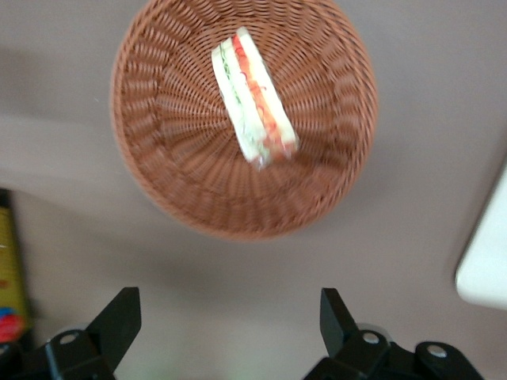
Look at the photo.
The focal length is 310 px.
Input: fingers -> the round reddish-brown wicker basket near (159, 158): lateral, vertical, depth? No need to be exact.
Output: Shift 11 cm to the left, 6 cm up and 24 cm forward.
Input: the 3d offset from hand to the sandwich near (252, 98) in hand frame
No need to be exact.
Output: Looks like 1 cm to the right, 12 cm up and 14 cm forward.
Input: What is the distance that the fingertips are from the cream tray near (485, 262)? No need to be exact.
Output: I'd put it at 42 cm.
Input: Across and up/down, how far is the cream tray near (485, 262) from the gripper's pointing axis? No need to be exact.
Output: In the tool frame, pointing the fingers straight at the cream tray near (485, 262) calls for a shift of 33 cm to the right and 8 cm down.
